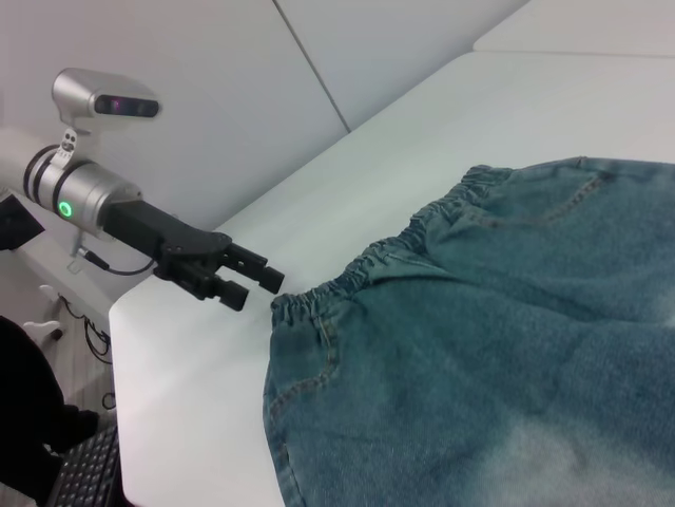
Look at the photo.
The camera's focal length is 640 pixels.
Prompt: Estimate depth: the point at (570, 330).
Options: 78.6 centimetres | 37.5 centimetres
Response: 37.5 centimetres

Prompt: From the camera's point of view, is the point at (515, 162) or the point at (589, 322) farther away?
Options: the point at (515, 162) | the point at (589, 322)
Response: the point at (515, 162)

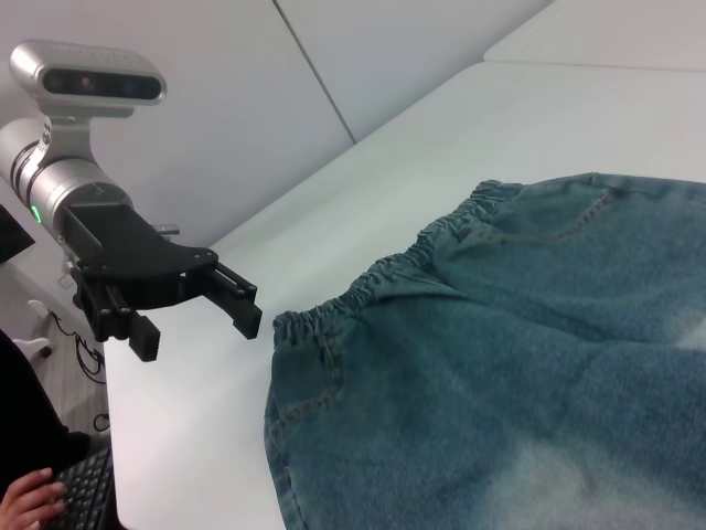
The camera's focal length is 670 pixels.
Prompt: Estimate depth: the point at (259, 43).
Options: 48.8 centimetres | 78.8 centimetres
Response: 78.8 centimetres

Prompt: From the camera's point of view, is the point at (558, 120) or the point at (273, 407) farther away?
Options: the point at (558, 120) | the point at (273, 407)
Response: the point at (558, 120)

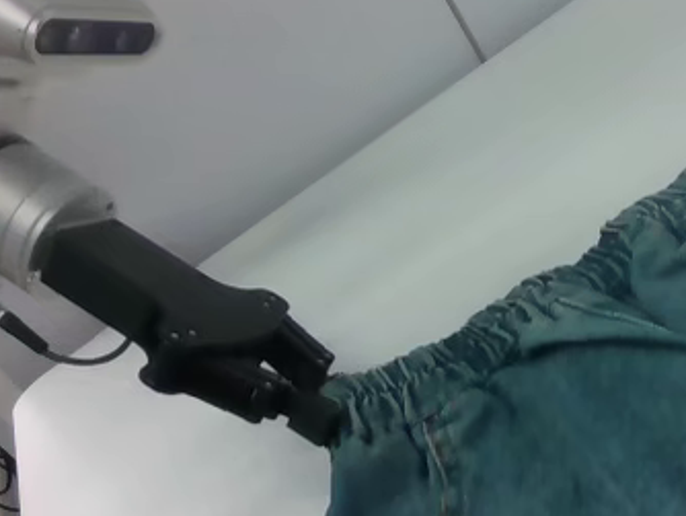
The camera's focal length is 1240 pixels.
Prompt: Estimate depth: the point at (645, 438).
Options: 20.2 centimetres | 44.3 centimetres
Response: 44.3 centimetres

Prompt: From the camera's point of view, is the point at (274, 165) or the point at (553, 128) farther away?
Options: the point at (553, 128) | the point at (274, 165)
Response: the point at (274, 165)

